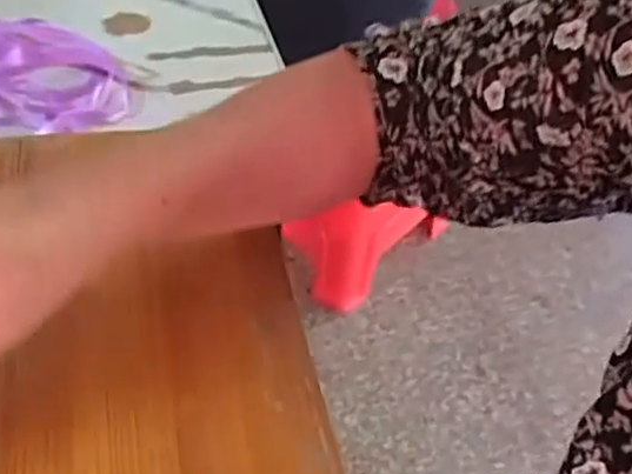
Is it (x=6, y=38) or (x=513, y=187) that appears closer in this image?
(x=513, y=187)

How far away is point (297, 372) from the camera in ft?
1.089

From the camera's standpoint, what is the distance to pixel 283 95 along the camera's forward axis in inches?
14.06

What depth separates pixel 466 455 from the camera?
1.161m

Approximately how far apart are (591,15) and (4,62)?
1.438ft

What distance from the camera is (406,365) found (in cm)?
127.7

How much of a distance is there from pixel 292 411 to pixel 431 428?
924 mm

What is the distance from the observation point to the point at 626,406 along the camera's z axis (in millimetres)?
298

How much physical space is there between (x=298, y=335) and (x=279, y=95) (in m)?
0.116

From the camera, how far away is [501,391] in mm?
1251

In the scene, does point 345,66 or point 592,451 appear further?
point 345,66

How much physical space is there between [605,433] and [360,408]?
93.0cm

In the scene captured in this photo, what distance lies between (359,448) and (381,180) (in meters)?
0.847

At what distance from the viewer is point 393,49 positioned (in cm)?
36.8

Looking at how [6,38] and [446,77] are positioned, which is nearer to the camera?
[446,77]

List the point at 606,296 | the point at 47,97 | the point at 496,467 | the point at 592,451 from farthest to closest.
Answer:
the point at 606,296, the point at 496,467, the point at 47,97, the point at 592,451

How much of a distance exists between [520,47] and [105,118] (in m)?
0.305

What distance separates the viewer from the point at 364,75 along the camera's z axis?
0.360 metres

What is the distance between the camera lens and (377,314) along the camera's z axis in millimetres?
1342

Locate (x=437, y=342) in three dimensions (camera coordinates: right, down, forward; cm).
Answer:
(21.2, 19.2, 131.3)

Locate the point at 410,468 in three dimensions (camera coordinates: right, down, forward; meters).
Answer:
(0.146, 0.366, 1.128)

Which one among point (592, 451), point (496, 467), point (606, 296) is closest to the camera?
point (592, 451)

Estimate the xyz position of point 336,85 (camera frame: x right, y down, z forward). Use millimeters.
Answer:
(8, -72, 360)
